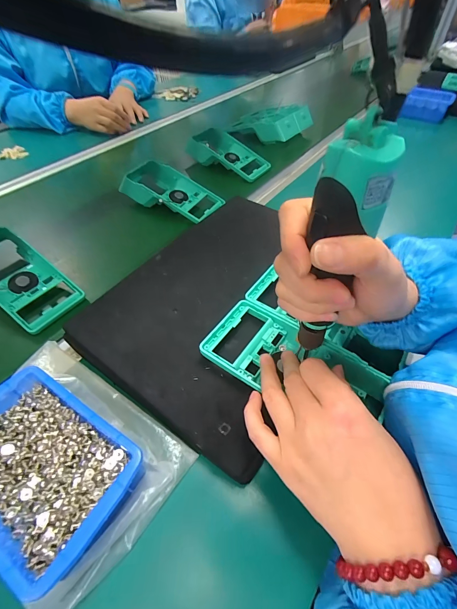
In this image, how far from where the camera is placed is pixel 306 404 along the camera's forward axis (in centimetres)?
20.9

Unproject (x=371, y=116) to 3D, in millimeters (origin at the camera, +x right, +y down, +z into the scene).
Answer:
(67, -89, 136)

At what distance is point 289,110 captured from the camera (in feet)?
2.44

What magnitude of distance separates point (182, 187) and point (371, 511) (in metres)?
0.54

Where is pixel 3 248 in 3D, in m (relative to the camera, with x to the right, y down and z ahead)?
(-0.344, -0.087, 0.452)

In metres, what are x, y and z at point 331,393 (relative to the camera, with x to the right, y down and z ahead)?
(0.070, 0.061, 0.203)

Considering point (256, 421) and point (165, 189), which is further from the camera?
point (165, 189)

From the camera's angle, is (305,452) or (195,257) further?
(195,257)

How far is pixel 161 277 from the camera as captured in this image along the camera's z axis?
1.247 ft

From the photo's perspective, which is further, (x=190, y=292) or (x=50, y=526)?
(x=190, y=292)

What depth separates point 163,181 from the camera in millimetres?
565

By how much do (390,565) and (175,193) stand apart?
1.764ft

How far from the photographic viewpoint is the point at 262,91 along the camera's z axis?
1059mm

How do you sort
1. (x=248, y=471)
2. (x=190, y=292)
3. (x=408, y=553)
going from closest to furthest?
(x=408, y=553) → (x=248, y=471) → (x=190, y=292)

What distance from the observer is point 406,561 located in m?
0.16

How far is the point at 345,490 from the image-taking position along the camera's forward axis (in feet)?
0.60

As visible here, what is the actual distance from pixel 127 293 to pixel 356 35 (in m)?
2.14

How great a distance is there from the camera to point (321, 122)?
1.26m

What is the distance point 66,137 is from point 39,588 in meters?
0.89

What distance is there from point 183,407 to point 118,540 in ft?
0.34

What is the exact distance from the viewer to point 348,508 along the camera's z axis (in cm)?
18.2

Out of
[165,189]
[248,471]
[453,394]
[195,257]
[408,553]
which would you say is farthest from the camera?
[165,189]

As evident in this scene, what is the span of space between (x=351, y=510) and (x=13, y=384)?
28.4 centimetres
